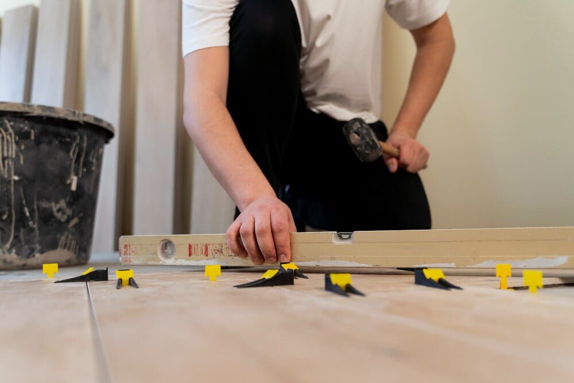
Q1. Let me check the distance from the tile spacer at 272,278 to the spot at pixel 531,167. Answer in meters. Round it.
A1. 0.8 m

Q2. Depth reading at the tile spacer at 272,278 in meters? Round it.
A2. 0.8 m

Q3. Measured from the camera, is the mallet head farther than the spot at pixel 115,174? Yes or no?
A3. no

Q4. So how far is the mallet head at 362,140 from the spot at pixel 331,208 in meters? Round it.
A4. 0.2 m

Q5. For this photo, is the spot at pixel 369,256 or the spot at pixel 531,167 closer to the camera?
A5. the spot at pixel 369,256

